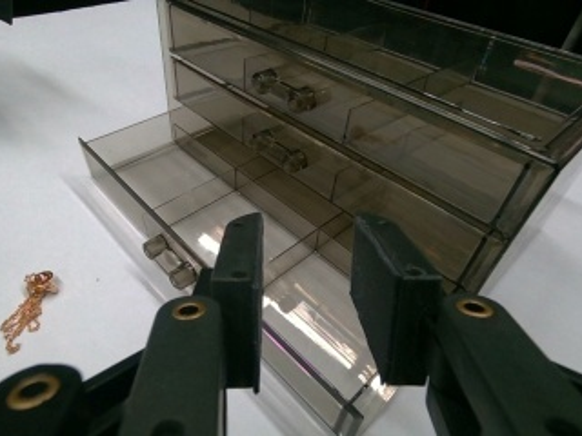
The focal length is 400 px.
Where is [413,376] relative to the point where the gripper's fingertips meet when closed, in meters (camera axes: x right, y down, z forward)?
(0.019, 0.024, -0.035)

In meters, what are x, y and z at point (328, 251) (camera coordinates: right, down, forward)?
(0.021, 0.019, 0.222)

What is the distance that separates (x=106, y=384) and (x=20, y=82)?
1.328 ft

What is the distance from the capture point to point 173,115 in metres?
0.283

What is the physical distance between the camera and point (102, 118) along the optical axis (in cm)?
32.4

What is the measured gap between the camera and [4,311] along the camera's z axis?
18.4 cm

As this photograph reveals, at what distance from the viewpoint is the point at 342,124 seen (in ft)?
0.586

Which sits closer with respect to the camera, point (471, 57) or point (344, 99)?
point (344, 99)

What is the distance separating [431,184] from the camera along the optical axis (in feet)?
0.520

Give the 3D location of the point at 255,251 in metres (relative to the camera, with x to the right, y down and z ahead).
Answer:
(-0.008, 0.007, 0.084)

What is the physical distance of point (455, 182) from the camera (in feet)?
0.495

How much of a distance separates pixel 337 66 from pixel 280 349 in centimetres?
12.0

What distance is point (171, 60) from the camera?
25.8 centimetres

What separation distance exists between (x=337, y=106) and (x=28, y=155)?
23.5cm

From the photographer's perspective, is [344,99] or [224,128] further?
[224,128]

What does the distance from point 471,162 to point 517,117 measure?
130 millimetres

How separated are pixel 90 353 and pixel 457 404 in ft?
0.533

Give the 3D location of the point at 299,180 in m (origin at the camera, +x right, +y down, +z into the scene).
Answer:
(0.004, -0.020, 0.217)

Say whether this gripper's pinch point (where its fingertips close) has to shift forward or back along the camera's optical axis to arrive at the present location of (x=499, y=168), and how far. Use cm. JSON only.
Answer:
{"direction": "forward", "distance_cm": 2.4}

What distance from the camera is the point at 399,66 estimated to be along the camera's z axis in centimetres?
28.1

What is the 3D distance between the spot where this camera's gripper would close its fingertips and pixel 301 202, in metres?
0.110

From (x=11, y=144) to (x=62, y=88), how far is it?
0.325 feet

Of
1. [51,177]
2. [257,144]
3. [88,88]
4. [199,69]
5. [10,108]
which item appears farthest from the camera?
[88,88]

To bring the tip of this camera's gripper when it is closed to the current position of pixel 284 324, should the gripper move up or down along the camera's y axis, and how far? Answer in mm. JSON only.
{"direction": "down", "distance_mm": 46}

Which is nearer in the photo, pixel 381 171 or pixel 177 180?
pixel 381 171

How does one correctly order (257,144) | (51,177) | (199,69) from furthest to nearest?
(51,177) → (199,69) → (257,144)

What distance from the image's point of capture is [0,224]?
0.226 m
